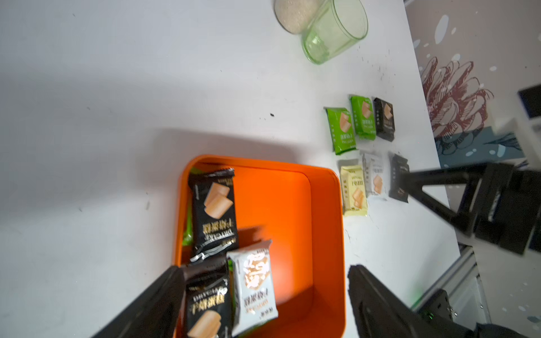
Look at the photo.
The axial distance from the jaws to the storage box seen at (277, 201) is fifteen centimetres.
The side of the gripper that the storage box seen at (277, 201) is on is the right.
